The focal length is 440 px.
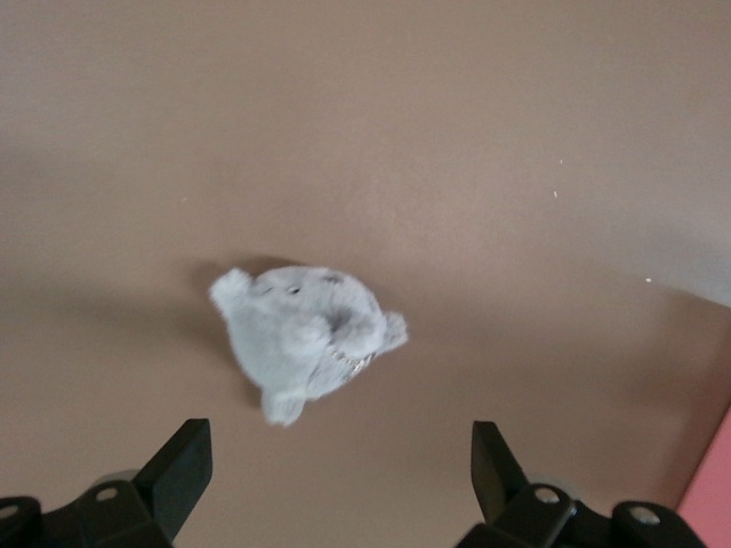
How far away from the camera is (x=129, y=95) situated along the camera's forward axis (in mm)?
241

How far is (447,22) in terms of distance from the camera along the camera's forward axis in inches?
11.33

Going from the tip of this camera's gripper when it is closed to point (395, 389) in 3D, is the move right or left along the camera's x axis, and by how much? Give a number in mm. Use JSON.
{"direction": "right", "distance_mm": 30}

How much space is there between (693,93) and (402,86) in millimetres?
258

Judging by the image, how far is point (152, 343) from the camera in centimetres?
26.7

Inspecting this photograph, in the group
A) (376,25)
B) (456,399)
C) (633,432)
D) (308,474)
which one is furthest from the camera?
(633,432)

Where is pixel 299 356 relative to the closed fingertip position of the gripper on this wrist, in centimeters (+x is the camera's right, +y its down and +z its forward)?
(-2.5, -2.2, 6.4)

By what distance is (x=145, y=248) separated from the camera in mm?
257

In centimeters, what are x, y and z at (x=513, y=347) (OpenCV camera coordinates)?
(11.4, 5.4, 35.0)

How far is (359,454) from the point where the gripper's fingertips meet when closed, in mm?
174

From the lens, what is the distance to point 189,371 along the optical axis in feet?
0.909

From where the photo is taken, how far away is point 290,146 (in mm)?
272

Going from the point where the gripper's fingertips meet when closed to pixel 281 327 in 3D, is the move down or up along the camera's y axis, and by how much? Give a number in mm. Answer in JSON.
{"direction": "up", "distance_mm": 37}

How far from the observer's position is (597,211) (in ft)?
1.157

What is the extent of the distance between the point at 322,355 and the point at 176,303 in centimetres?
10.3

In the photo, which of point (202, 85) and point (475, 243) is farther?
point (475, 243)

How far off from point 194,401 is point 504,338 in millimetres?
228

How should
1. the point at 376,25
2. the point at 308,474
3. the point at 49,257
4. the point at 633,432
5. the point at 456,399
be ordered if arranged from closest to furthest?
the point at 49,257
the point at 376,25
the point at 308,474
the point at 456,399
the point at 633,432

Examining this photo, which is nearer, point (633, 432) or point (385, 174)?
point (385, 174)

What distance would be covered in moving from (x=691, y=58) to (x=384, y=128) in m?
0.270

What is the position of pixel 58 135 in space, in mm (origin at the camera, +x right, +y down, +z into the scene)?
(-166, -77, 235)

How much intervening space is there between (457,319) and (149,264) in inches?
8.31

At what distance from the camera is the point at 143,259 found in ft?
0.846

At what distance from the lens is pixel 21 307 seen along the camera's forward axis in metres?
0.243

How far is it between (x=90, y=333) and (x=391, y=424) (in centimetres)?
20.7

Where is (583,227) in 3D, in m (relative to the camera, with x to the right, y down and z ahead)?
(0.170, -0.041, 0.350)

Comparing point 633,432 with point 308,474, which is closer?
point 308,474
